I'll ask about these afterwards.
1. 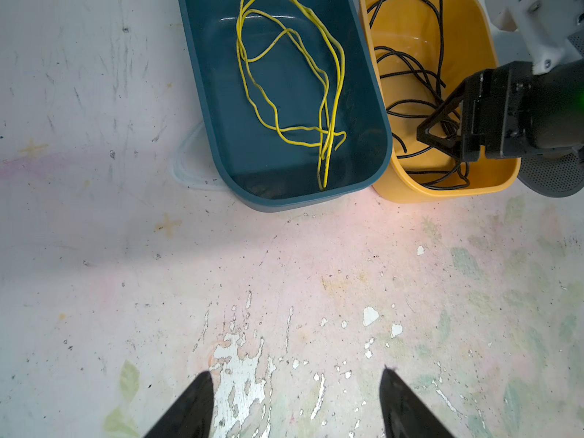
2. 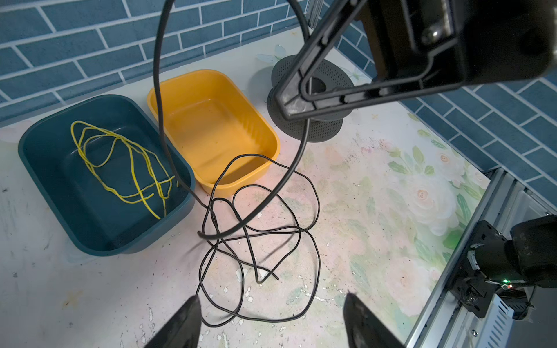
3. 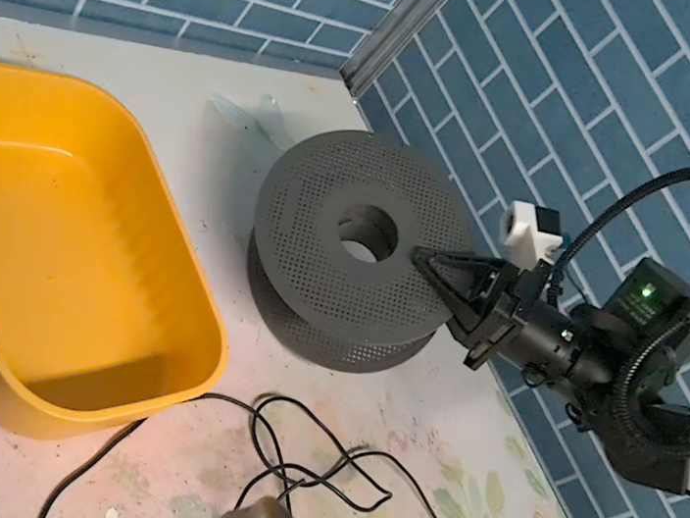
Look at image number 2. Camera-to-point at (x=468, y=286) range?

36.4 cm

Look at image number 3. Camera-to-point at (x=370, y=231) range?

63.5 cm

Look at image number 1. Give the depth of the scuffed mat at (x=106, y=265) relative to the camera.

22.7 cm

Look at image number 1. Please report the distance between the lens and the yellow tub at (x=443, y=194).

23.8 cm

